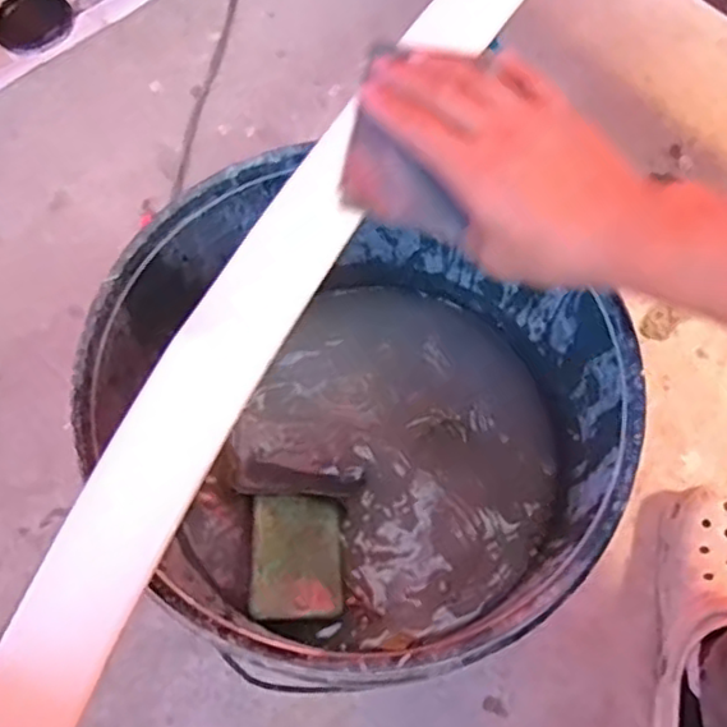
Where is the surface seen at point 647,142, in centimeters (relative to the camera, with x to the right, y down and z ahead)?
(31.4, -24.5, 86.4)

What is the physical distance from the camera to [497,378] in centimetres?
59.3

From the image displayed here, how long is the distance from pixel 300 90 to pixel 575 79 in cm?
32.2

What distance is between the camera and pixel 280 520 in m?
0.540

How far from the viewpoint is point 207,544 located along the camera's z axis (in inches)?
21.01

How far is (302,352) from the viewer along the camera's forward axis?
60.3 cm

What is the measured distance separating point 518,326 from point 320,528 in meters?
0.201

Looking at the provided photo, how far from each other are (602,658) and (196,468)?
45.6cm

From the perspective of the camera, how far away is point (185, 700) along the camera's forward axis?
2.134 ft

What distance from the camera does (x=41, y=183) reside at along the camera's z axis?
2.792ft

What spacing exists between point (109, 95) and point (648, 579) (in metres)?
0.763

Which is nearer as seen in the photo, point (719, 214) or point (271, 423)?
point (719, 214)

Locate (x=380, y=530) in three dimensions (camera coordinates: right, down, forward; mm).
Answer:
(12, 116, 544)

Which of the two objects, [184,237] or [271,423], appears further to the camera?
[271,423]

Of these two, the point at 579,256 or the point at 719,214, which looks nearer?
the point at 719,214

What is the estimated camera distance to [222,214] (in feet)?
1.632

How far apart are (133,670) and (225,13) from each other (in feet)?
2.430

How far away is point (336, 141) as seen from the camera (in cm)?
42.1

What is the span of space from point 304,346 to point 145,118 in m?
0.432

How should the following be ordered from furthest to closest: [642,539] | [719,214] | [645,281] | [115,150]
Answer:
[115,150]
[642,539]
[645,281]
[719,214]

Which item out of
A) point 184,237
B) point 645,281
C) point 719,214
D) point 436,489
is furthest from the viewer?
point 436,489

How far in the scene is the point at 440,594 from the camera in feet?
1.716

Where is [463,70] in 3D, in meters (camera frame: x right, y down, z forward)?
(0.053, -0.156, 0.415)
